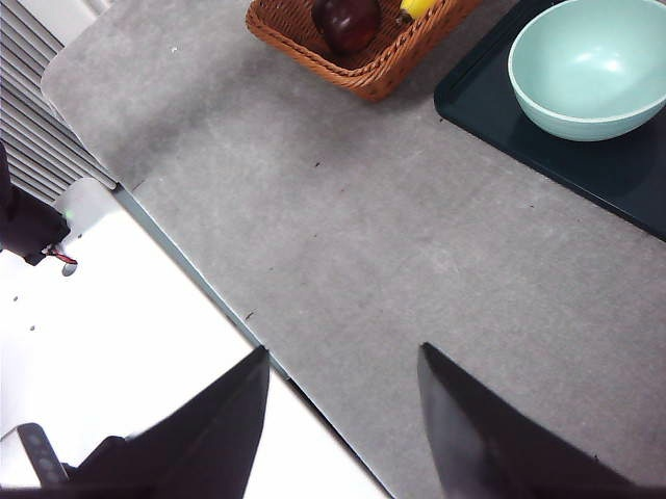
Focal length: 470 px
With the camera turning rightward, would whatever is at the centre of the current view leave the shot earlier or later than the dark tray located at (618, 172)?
earlier
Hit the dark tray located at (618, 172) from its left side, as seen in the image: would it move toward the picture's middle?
no
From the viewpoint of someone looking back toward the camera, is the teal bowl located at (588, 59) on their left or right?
left
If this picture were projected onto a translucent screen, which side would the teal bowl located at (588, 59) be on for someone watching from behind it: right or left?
left
